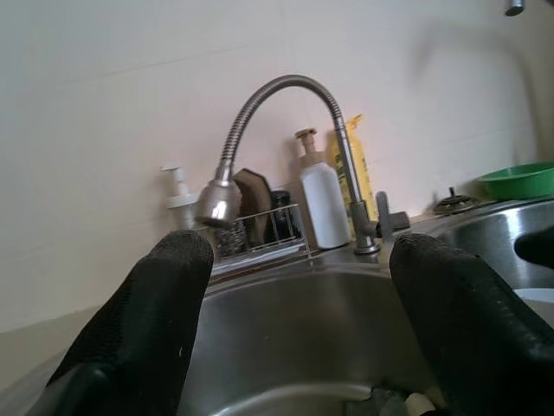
**Question:** Along the viewing direction, how far away is pixel (510, 210)? A rough figure will do. Write numbers in words.
**Answer:** Fifty-five centimetres

**Question:** I want to know how far pixel (231, 327) is from the camera. A rough figure will do. Write numbers in words.
**Answer:** Forty-eight centimetres

**Question:** For this image, is pixel (273, 242) less than 90 centimetres away from the camera?
**Answer:** Yes

**Question:** Pixel (395, 78) closer than pixel (219, 278)?
**Answer:** No

**Question:** How far away does pixel (116, 60) sit from the point where this was shot? A rough figure will do. Write numbers in words.
**Answer:** Fifty-five centimetres

**Question:** Estimate the distance from the camera to pixel (219, 172). A rough figure will do. Write numbers in words.
**Answer:** Thirty-five centimetres

